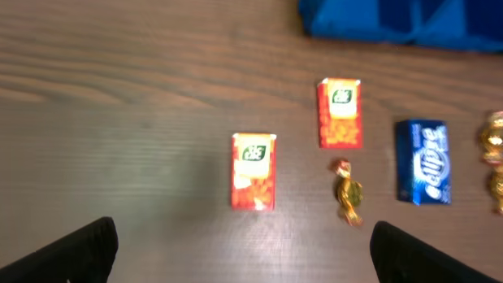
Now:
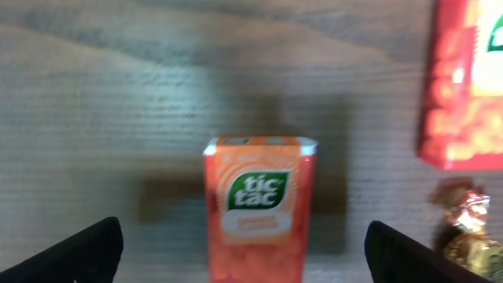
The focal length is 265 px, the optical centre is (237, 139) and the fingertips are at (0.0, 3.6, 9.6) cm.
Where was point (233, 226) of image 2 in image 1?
[244, 167]
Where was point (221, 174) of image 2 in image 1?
[239, 145]
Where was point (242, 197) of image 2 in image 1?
[248, 155]
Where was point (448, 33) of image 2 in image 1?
[321, 98]
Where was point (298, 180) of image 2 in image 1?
[270, 149]
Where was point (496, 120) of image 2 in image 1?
[343, 128]
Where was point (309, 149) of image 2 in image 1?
[274, 136]
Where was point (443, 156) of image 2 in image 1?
[325, 143]
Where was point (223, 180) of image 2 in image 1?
[240, 148]
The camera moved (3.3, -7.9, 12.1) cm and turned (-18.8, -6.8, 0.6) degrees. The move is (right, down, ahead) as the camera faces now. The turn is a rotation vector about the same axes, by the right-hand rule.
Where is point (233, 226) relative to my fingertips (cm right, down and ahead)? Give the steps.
In image 1: (244, 167)
Lens distortion: small
Without the rotation = (244, 167) rotated by (18.8, 6.8, -0.6) degrees = (276, 78)
Disparity in y = 78 - 226 = -148 px
Pixels from centre = 78 - 139 = -61 px
Depth = (focal length * move down - pixels from centre * move ahead) / disparity = (265 * (-7.9) - (-61) * 12.1) / (-148) = (-2093.5 - (-738.1)) / (-148) = -1355.4 / (-148) = 9.2 cm
Right of the camera = (x - centre x) * depth / focal length = (233 - 237) * 9.2 / 265 = -0.1 cm
Down from the camera = (y - centre y) * depth / focal length = (226 - 139) * 9.2 / 265 = 3.0 cm
Offset = (right, down, depth) - fingertips = (-0.1, 3.0, 9.2) - (0.0, 3.6, 9.6) = (-0.1, -0.6, -0.4) cm
Would closing now pinch that exact spot? yes
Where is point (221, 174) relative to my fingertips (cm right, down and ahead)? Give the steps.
In image 1: (239, 145)
Lens distortion: small
Without the rotation = (239, 145) rotated by (18.8, 6.8, -0.6) degrees = (271, 55)
Disparity in y = 55 - 174 = -119 px
Pixels from centre = 55 - 139 = -84 px
Depth = (focal length * move down - pixels from centre * move ahead) / disparity = (265 * (-7.9) - (-84) * 12.1) / (-119) = (-2093.5 - (-1016.4)) / (-119) = -1077.1 / (-119) = 9.1 cm
Right of the camera = (x - centre x) * depth / focal length = (221 - 237) * 9.1 / 265 = -0.5 cm
Down from the camera = (y - centre y) * depth / focal length = (174 - 139) * 9.1 / 265 = 1.2 cm
Offset = (right, down, depth) - fingertips = (-0.5, 1.2, 9.1) - (0.0, 3.6, 9.6) = (-0.5, -2.4, -0.5) cm
Would closing now pinch that exact spot? no
